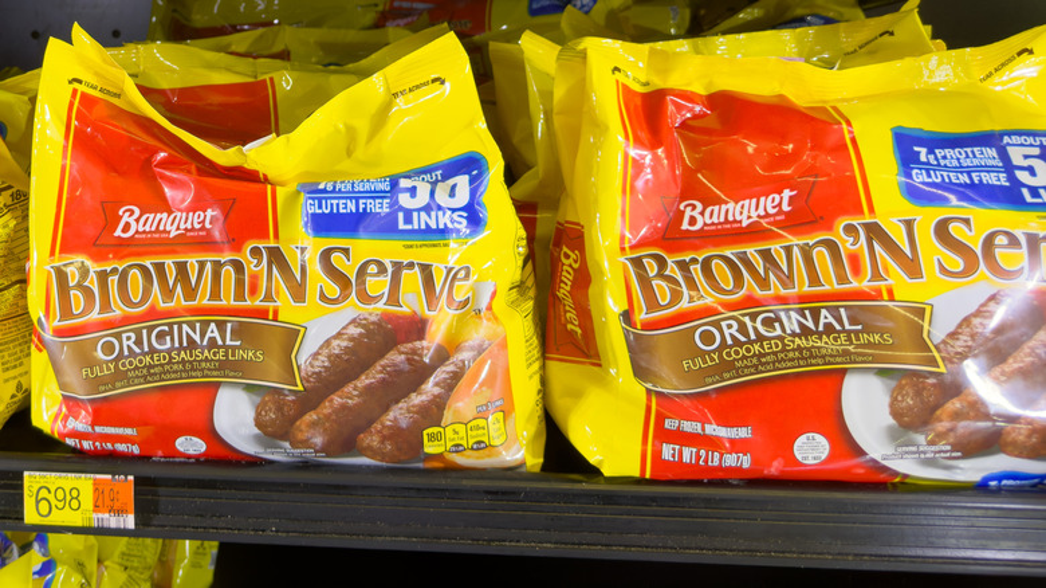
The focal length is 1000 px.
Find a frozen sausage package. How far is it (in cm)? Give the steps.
Position in the image: (279, 267)
Opposite edges: (34, 219), (533, 320)
Size in the image = √((533 − 34)² + (320 − 219)²) = 509 px
Actual size ≈ 27.9 cm
Depth = focal length × actual size ÷ size in the image = 1000 × 27.9 ÷ 509 = 54.8 cm
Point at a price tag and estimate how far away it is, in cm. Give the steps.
Position in the image: (79, 500)
Opposite edges: (24, 496), (133, 504)
Size in the image = √((133 − 24)² + (504 − 496)²) = 109 px
Actual size ≈ 5.8 cm
Depth = focal length × actual size ÷ size in the image = 1000 × 5.8 ÷ 109 = 53.2 cm
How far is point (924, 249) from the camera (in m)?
0.52
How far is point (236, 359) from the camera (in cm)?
54.0
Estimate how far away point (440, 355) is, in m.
0.54
